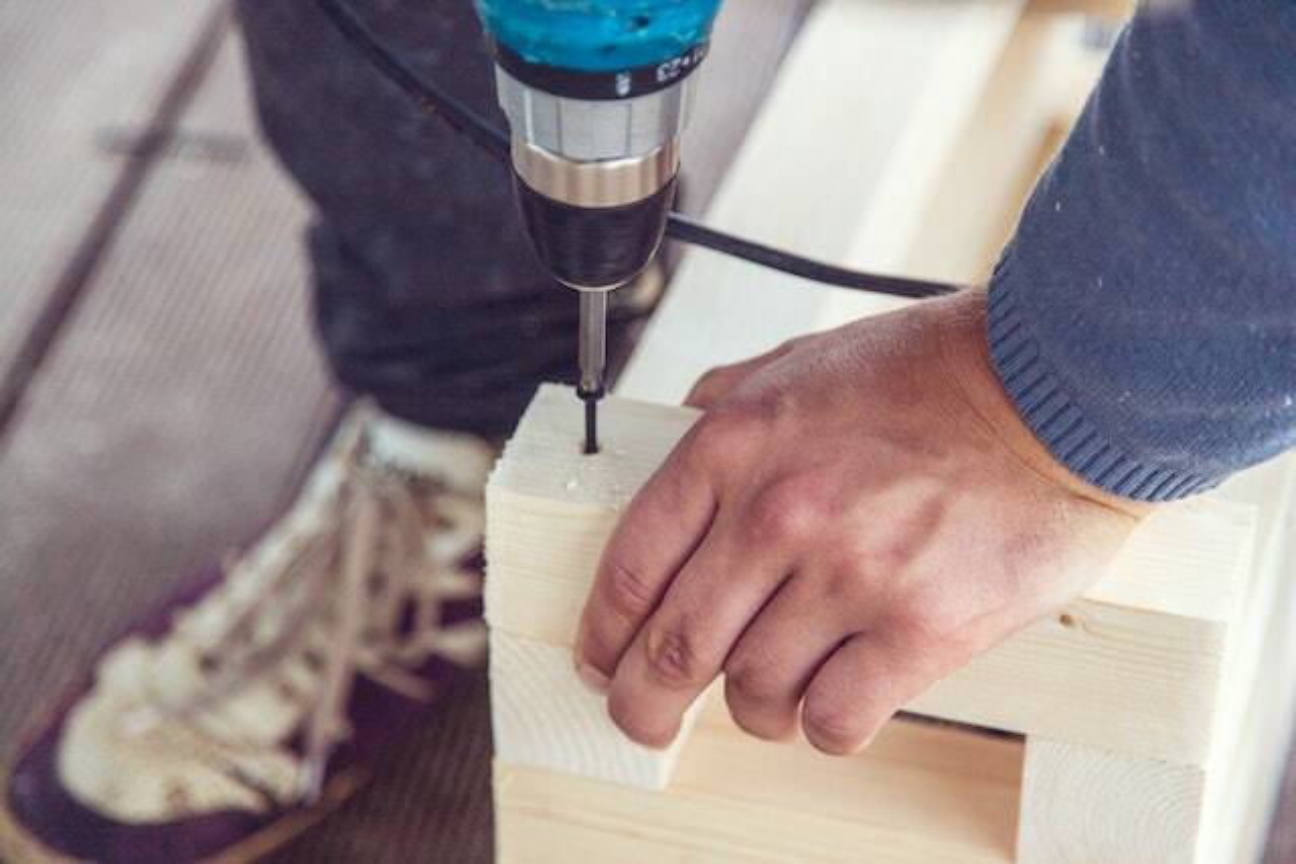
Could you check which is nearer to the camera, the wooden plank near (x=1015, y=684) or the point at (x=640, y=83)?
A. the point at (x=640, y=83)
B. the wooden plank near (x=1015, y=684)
A. the point at (x=640, y=83)
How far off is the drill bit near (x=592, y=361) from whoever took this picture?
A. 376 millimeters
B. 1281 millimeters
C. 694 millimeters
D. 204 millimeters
C. 694 millimeters
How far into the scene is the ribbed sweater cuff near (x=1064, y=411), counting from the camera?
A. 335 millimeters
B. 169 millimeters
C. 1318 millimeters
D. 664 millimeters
D. 664 millimeters
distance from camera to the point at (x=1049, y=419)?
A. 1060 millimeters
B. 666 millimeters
B. 666 millimeters
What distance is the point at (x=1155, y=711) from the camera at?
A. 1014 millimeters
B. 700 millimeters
B. 700 millimeters
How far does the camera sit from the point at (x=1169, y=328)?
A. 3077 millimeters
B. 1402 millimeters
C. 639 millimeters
C. 639 millimeters
